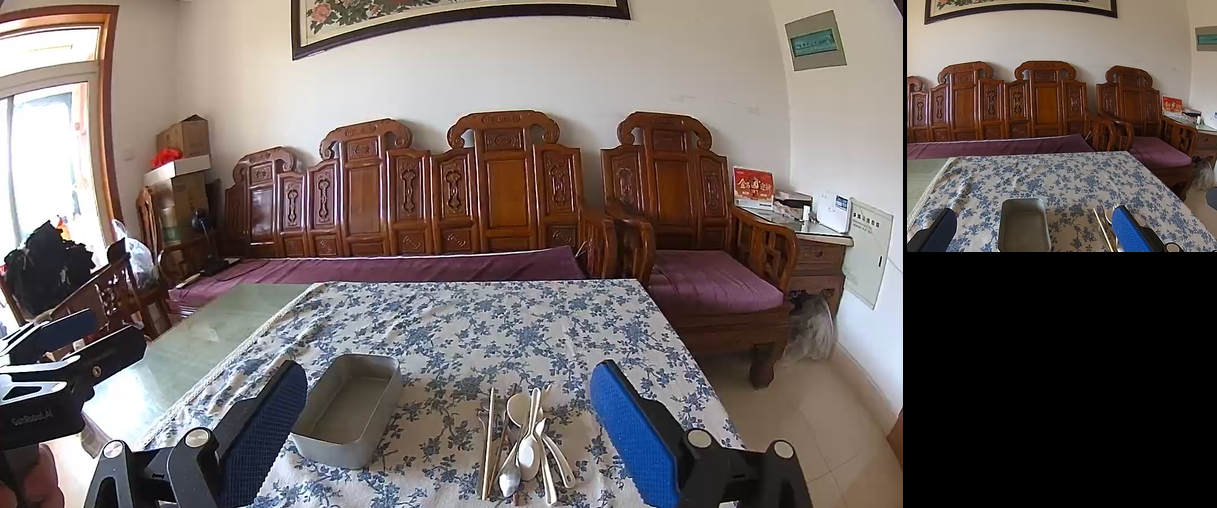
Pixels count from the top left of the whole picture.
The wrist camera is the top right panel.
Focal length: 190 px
Say which is nearer to the lens: the armchair at x=1143, y=117 or the carved wooden bench at x=988, y=111.
Answer: carved wooden bench
Determine whether the blue-flowered tablecloth at x=1034, y=179 is positioned farther from the camera than the point at x=1103, y=143.
Answer: No.
Between the point at x=1078, y=0 and the carved wooden bench at x=988, y=111, what's the distance in centimeters? Round it.
Answer: 132
What distance is the point at x=1159, y=155 from the camera at in centimeters? Round it.
Answer: 126
What distance is the point at x=1116, y=218 from the camera at in centimeters? Round it.
Answer: 11
Tell me which of the point at x=964, y=171 and the point at x=1078, y=0 sits nearer to the lens.
Answer: point at x=964, y=171
Give the depth of the point at x=1114, y=133 relative to the camera. Report lengths in centimeters. Round it.
Answer: 112
Please tell me the depth of the point at x=1167, y=172 as seen from the camera. Report lengths in centimeters. Round it.
Answer: 121
